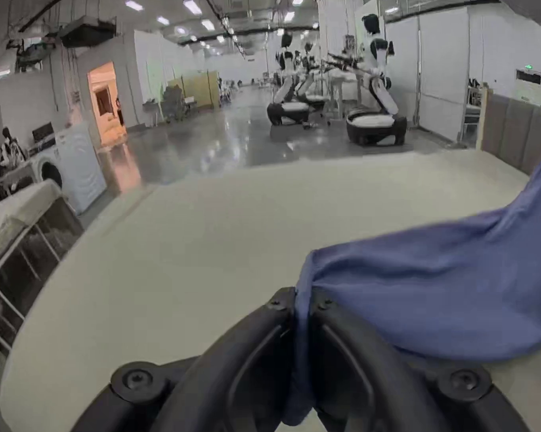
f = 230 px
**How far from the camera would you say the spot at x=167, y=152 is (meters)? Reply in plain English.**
3.30 m from the camera.

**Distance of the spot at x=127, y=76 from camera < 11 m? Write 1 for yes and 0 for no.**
1

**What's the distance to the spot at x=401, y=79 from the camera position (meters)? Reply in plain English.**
Maybe 2.77 m.

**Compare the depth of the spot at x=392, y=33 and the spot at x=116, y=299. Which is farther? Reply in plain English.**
The spot at x=392, y=33 lies farther out.

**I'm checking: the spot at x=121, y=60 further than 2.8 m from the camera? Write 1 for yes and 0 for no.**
1

